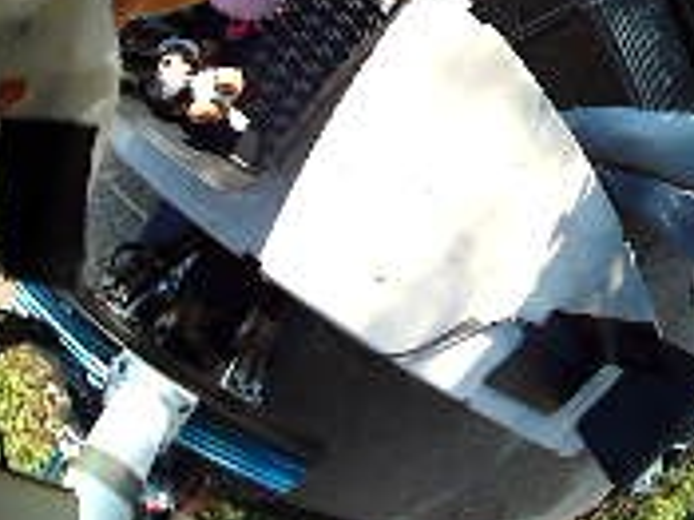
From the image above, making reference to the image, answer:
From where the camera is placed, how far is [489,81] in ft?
1.382

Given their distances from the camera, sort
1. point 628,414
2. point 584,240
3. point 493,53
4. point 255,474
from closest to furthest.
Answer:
point 493,53
point 255,474
point 584,240
point 628,414

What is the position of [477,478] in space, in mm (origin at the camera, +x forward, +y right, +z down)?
(1583, 810, 1474)

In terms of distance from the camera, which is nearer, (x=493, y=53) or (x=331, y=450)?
(x=493, y=53)

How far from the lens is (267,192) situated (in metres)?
0.484

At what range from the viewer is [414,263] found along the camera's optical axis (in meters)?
0.531

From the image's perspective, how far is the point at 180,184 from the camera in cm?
47.6

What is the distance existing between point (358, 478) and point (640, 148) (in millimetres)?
1946

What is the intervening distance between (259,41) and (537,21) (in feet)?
3.047

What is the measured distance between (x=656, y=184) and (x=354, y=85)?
2.861ft

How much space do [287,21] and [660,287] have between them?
1.909m

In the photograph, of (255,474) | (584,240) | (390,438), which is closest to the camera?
(255,474)

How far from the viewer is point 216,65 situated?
36.6cm

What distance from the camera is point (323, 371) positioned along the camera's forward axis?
4.048 feet

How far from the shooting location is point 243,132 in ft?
1.437

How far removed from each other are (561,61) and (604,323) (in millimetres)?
1015

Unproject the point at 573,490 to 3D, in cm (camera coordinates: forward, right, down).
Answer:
(186.9, 206.3, 229.6)

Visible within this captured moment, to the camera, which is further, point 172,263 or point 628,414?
point 628,414

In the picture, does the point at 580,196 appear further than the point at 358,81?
Yes

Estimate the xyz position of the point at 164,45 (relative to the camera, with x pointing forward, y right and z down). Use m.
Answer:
(0.343, -0.284, -0.306)

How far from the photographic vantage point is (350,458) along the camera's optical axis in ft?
4.706

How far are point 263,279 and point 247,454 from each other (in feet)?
1.233

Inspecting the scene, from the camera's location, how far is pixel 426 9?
38.2 cm
